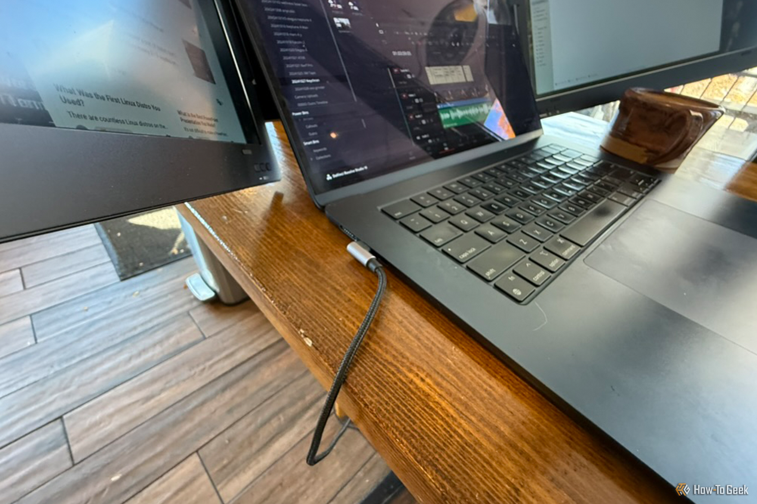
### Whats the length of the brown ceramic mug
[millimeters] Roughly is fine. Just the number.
128

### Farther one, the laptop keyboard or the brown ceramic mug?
brown ceramic mug

